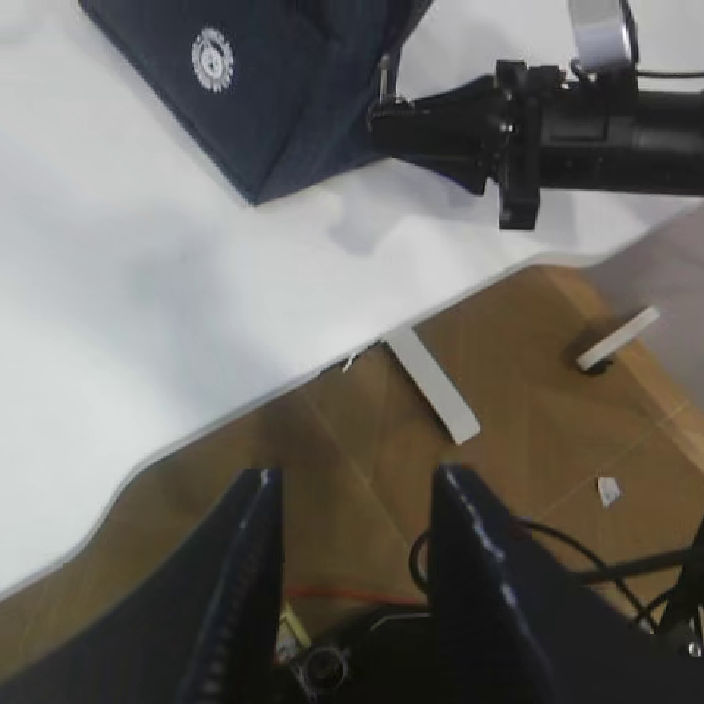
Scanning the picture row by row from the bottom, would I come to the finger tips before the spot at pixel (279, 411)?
Yes.
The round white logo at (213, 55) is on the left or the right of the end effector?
Going by the photo, left.
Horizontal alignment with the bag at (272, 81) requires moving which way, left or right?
Left, judging by the image.
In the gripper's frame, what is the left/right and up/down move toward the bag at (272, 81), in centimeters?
The gripper should go 4.6 cm to the left and 5.6 cm up.
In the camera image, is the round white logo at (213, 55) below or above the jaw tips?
In the camera image, the round white logo at (213, 55) is above the jaw tips.
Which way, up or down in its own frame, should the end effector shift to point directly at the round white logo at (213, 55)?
Shift up.
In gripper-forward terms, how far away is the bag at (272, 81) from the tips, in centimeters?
33.3 cm ahead.
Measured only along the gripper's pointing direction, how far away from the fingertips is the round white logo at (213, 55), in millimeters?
About 356 mm.
